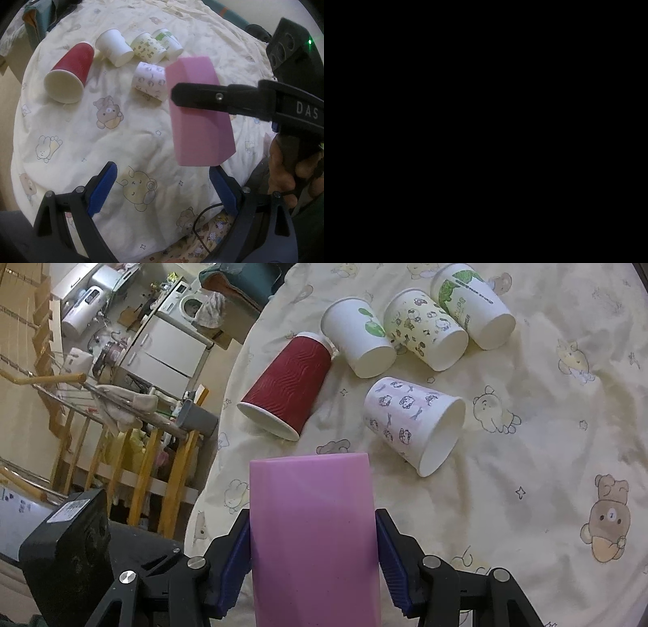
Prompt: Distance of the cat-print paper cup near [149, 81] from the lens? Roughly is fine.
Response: 20 cm.

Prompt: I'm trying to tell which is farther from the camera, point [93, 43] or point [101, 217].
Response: Point [93, 43].

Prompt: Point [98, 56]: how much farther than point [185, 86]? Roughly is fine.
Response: 15 cm.

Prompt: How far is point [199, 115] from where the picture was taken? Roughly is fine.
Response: 9 cm.

